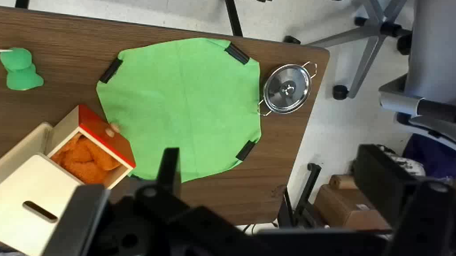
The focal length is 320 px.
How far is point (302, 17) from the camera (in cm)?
140.8
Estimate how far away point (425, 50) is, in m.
0.88
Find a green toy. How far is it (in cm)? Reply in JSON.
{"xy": [20, 70], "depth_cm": 48.6}
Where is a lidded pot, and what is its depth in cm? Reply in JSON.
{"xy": [287, 88], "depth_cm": 66.1}
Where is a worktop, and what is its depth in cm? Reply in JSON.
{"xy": [73, 30], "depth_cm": 50.3}
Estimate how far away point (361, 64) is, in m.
1.48
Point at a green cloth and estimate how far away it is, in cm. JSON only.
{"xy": [183, 109], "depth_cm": 61.1}
